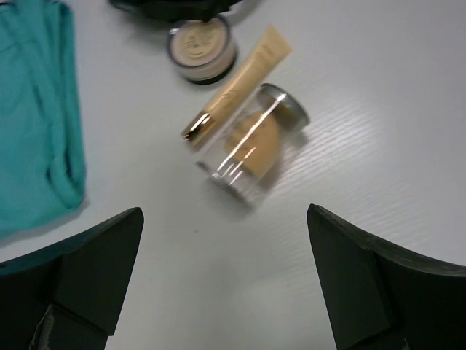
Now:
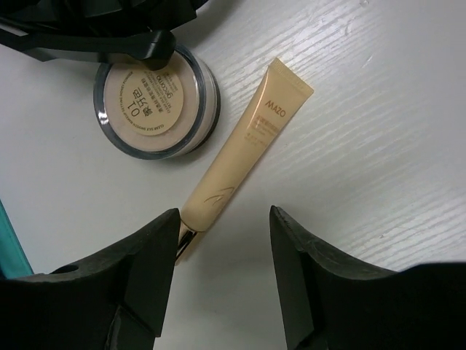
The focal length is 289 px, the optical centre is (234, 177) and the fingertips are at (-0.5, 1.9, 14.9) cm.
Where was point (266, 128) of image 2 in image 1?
[262, 61]
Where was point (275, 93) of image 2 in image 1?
[269, 42]
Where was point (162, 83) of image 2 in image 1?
[206, 33]
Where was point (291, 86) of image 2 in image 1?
[278, 42]
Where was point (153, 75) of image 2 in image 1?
[202, 29]
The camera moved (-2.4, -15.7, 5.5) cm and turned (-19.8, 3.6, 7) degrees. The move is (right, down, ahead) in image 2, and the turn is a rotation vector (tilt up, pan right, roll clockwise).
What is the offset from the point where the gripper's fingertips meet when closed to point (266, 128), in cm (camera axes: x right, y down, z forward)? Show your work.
Same point in image 1: (262, 61)
Lens distortion: small
Corrected for the turn = (262, 61) rotated by (19.8, -3.6, -7) degrees = (223, -82)
Parallax in y = -82 − 128 = -210 px
Pixels from centre = -82 − 177 = -259 px
Depth = (focal length × move down − pixels from centre × move ahead) ÷ parallax = (289 × (-15.7) − (-259) × 5.5) ÷ (-210) = (-4537.3 − (-1424.5)) ÷ (-210) = -3112.8 ÷ (-210) = 14.8 cm
Right of the camera = (x − centre x) × depth ÷ focal length = (266 − 234) × 14.8 ÷ 289 = 1.6 cm
Down from the camera = (y − centre y) × depth ÷ focal length = (128 − 177) × 14.8 ÷ 289 = -2.5 cm
From the fingertips = (right, down, depth) − fingertips = (1.6, -2.5, 14.8) − (-0.5, 1.9, 14.9) = (2.1, -4.4, -0.1) cm
Would the fingertips close on that exact spot? no
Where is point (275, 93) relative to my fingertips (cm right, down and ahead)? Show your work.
Same point in image 1: (269, 42)
Lens distortion: small
Corrected for the turn = (269, 42) rotated by (19.8, -3.6, -7) degrees = (229, -112)
Parallax in y = -112 − 93 = -205 px
Pixels from centre = -112 − 177 = -289 px
Depth = (focal length × move down − pixels from centre × move ahead) ÷ parallax = (289 × (-15.7) − (-289) × 5.5) ÷ (-205) = (-4537.3 − (-1589.5)) ÷ (-205) = -2947.8 ÷ (-205) = 14.4 cm
Right of the camera = (x − centre x) × depth ÷ focal length = (275 − 234) × 14.4 ÷ 289 = 2.0 cm
Down from the camera = (y − centre y) × depth ÷ focal length = (93 − 177) × 14.4 ÷ 289 = -4.2 cm
From the fingertips = (right, down, depth) − fingertips = (2.0, -4.2, 14.4) − (-0.5, 1.9, 14.9) = (2.5, -6.1, -0.5) cm
Would the fingertips close on that exact spot? no
